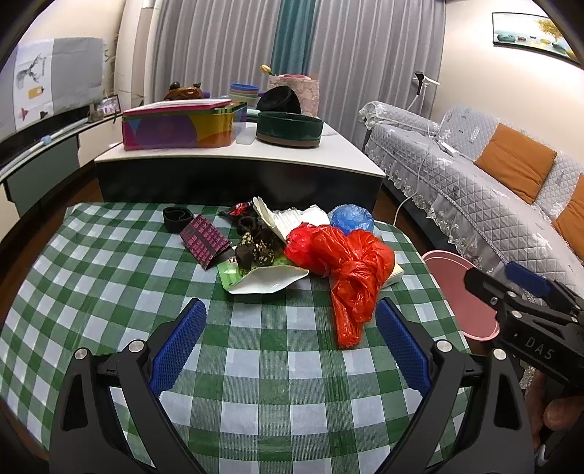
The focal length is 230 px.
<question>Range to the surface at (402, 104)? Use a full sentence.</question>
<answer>The surface at (402, 104) lies at roughly 1809 millimetres from the camera.</answer>
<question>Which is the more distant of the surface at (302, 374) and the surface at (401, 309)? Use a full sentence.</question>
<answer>From the camera's viewpoint, the farther of the surface at (302, 374) and the surface at (401, 309) is the surface at (401, 309).</answer>
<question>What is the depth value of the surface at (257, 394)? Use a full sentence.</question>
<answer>The surface at (257, 394) appears at a camera distance of 164 millimetres.</answer>
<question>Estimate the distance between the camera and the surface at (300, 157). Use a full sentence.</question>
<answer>The surface at (300, 157) lies at roughly 373 millimetres from the camera.</answer>
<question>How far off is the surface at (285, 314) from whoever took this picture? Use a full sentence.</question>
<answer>The camera sees the surface at (285, 314) at a depth of 241 millimetres.</answer>
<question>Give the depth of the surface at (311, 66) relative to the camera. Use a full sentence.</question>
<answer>The estimated depth of the surface at (311, 66) from the camera is 1620 millimetres.</answer>
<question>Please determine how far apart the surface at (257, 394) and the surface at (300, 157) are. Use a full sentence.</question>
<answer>The surface at (300, 157) lies at a distance from the surface at (257, 394) of about 352 millimetres.</answer>
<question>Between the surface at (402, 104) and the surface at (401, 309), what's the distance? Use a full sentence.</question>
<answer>The direct distance between the surface at (402, 104) and the surface at (401, 309) works out to 2349 millimetres.</answer>
